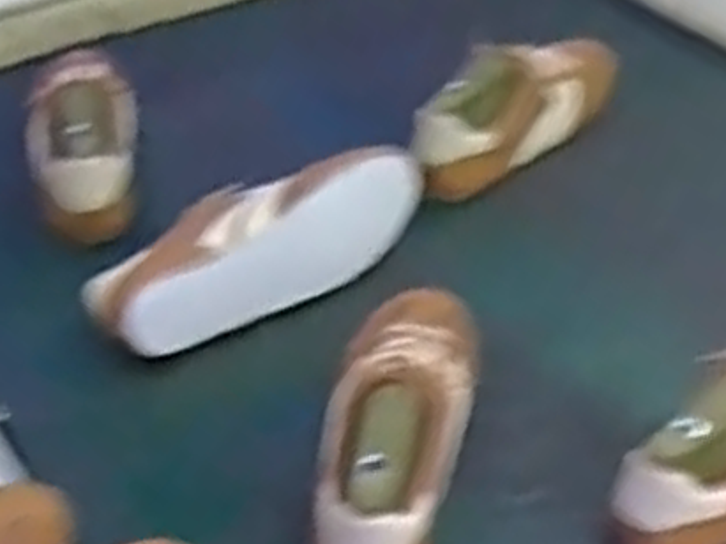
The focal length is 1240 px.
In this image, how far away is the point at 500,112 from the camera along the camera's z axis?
44.96 inches

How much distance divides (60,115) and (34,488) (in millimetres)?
460

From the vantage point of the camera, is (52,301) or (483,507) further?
(52,301)

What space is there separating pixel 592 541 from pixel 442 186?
379 mm

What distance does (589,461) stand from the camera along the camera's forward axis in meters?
0.895

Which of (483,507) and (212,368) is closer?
(483,507)

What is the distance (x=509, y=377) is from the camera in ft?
3.129

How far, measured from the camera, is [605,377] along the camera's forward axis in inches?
38.63

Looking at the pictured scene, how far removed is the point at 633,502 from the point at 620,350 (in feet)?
0.835

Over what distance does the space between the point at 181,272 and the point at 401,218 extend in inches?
8.43

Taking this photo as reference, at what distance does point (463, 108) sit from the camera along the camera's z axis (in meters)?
1.110

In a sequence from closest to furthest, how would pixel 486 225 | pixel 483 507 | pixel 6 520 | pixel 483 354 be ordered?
pixel 6 520 → pixel 483 507 → pixel 483 354 → pixel 486 225

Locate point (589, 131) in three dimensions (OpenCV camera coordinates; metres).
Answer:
(0.222, -0.138, 1.218)

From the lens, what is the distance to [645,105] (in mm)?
1253

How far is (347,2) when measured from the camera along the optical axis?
56.02 inches

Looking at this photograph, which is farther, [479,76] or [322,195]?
[479,76]

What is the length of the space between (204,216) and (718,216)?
477 millimetres

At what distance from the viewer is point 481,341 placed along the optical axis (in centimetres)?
97.3

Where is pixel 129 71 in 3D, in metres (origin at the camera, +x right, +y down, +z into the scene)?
(-0.236, -0.202, 1.263)

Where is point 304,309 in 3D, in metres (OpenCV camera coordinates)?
(-0.048, 0.031, 1.012)

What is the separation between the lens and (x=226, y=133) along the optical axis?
121.2cm

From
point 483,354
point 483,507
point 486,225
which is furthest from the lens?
point 486,225

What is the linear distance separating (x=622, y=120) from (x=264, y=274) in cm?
44.4
